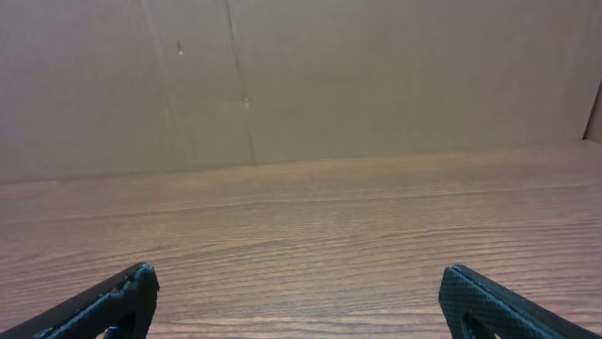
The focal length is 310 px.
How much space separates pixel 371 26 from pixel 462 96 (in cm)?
21.9

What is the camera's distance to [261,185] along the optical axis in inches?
21.84

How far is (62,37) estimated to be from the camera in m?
0.54

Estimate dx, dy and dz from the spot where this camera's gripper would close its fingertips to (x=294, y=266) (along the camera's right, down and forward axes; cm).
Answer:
(-0.4, 8.1, 26.8)

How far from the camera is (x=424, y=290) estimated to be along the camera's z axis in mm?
312

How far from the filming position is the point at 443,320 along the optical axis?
0.28m

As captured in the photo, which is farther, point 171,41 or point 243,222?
point 171,41

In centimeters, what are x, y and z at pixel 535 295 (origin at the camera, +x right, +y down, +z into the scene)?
(23.1, 12.4, 29.4)

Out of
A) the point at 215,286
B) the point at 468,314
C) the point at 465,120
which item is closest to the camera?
the point at 468,314

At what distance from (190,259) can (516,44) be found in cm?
63.7

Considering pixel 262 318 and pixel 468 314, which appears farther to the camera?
pixel 262 318

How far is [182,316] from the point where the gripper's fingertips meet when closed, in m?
0.27

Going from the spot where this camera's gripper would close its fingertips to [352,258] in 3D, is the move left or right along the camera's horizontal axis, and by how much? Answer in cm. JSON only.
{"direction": "right", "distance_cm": 6.5}

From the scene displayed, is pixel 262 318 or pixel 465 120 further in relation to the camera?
pixel 465 120

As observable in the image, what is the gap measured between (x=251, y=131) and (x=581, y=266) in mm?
522

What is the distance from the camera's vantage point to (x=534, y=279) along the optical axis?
31.2 cm

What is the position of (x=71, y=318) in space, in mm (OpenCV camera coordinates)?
(-46, 30, 61)

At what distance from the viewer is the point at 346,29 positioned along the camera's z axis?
0.53 meters

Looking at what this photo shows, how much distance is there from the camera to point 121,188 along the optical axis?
1.975ft

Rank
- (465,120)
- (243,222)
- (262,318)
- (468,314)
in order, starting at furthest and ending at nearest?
1. (465,120)
2. (243,222)
3. (262,318)
4. (468,314)

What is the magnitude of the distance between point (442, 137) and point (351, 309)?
43.9cm

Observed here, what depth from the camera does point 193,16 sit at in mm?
522

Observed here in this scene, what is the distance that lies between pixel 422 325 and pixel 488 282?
24.0 cm

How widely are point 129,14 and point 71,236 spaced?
37.9 cm

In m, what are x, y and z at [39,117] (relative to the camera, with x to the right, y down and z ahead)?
(-0.520, -0.103, 0.608)

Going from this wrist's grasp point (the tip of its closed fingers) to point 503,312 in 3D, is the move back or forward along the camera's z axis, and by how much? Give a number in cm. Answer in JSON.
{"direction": "back", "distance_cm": 2.8}

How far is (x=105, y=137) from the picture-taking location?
625mm
